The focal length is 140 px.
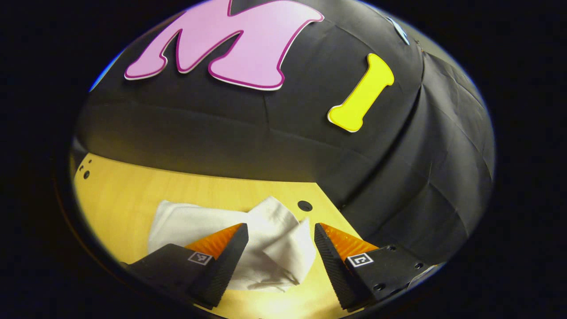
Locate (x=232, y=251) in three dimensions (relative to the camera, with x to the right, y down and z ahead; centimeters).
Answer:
(-4.1, 8.2, 8.8)

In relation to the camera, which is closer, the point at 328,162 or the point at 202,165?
the point at 202,165

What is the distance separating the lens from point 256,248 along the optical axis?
23.5cm

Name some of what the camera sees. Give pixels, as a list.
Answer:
- white trousers [270,241]
- yellow tabletop [124,199]

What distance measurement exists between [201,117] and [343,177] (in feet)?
1.73

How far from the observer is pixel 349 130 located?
1.199 feet

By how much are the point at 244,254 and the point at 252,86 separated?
36.0cm

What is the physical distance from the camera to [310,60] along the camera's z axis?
0.20 metres

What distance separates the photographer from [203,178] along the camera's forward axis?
1.224 feet

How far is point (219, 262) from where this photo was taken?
0.06 m

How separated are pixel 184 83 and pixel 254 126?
0.586ft

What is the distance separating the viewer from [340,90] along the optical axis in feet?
0.89

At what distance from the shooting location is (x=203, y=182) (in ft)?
1.19

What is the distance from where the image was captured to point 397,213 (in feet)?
2.07

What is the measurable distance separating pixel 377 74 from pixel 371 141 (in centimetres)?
26.2

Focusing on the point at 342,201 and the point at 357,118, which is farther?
the point at 342,201

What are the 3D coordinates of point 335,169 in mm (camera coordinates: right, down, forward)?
(187, 28, 479)

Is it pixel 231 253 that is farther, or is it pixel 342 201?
pixel 342 201
